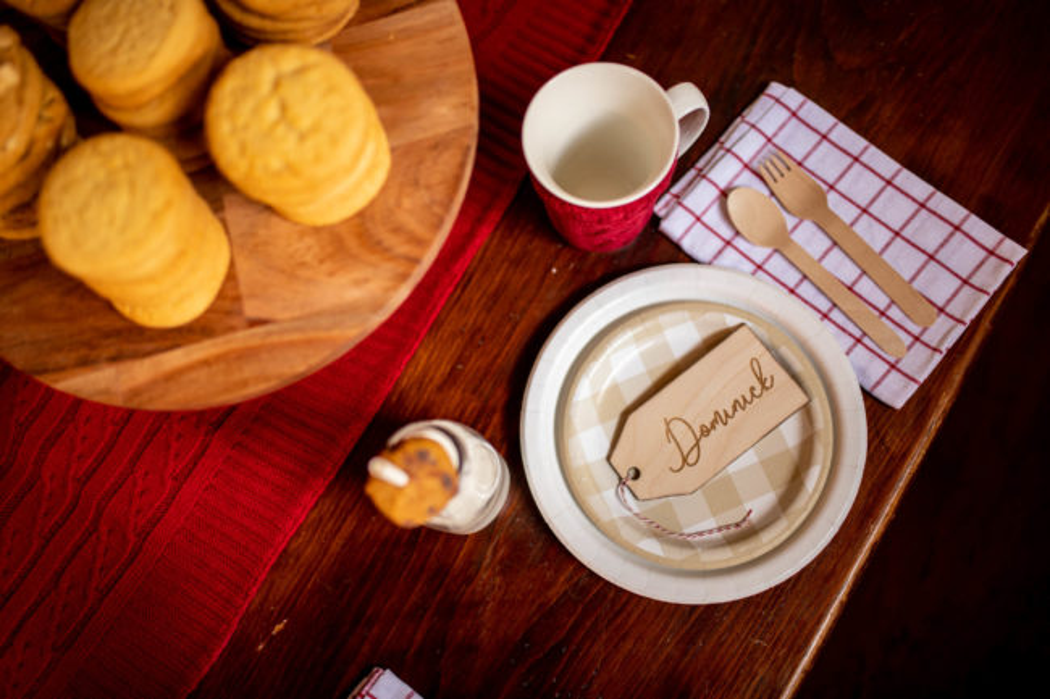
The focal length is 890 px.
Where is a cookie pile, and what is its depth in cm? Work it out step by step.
Position in the image: (133, 230)
Endpoints: (63, 155), (207, 307)
Size in the image = sqrt((207 - 63)^2 + (307 - 155)^2) = 209 px
Physical size ≈ 9.8 cm
Depth = focal length * physical size / size in the image = 890 * 9.8 / 209 = 41.7 cm
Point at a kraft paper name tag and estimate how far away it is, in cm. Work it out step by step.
Position in the image: (705, 418)
Endpoints: (625, 478), (777, 364)
Size in the image = sqrt((777 - 625)^2 + (478 - 364)^2) = 190 px
Physical size ≈ 11.9 cm
Depth = focal length * physical size / size in the image = 890 * 11.9 / 190 = 55.7 cm
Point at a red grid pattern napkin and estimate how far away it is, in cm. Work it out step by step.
Position in the image: (873, 215)
Endpoints: (708, 150), (976, 312)
Size in the image = sqrt((976 - 708)^2 + (312 - 150)^2) = 313 px
Physical size ≈ 20.9 cm
Depth = focal length * physical size / size in the image = 890 * 20.9 / 313 = 59.4 cm
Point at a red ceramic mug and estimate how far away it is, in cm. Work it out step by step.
Position in the image: (606, 149)
Endpoints: (559, 231), (648, 76)
Size in the image = sqrt((648 - 559)^2 + (231 - 76)^2) = 179 px
Physical size ≈ 11.0 cm
Depth = focal length * physical size / size in the image = 890 * 11.0 / 179 = 54.7 cm
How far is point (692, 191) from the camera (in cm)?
59.7
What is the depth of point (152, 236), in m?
0.409
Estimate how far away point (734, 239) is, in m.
0.593
